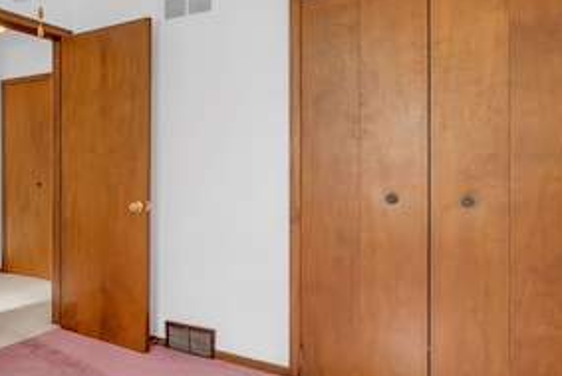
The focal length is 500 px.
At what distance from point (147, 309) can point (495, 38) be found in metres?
2.35

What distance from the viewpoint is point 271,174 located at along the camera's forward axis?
3031 millimetres

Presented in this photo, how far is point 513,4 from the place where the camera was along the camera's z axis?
2.61 meters

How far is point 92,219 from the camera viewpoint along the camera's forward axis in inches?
131

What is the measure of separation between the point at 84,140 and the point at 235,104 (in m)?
1.13

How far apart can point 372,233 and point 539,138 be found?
83 cm

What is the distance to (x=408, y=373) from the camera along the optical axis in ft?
9.28

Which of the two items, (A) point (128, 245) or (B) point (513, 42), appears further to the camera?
(A) point (128, 245)

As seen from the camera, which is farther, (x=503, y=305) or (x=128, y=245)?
(x=128, y=245)

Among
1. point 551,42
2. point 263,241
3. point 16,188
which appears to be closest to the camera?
point 551,42

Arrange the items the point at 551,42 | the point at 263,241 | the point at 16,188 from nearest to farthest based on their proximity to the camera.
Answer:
the point at 551,42
the point at 263,241
the point at 16,188

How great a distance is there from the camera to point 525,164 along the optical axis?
8.61ft

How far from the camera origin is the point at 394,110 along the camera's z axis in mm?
2787

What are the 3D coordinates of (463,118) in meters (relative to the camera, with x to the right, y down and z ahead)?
(0.80, -0.34, 2.69)

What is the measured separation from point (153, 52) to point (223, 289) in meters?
1.61

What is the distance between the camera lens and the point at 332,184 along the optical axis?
291 cm

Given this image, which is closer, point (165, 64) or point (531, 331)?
point (531, 331)

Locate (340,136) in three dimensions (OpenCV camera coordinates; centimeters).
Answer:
(27, -28, 288)

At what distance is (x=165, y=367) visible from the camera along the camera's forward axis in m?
2.99

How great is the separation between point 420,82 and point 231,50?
1.06 m

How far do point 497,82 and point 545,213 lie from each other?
0.61 m

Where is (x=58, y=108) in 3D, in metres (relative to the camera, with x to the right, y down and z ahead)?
(-1.67, -0.60, 3.48)

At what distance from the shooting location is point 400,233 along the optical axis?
2.81 meters
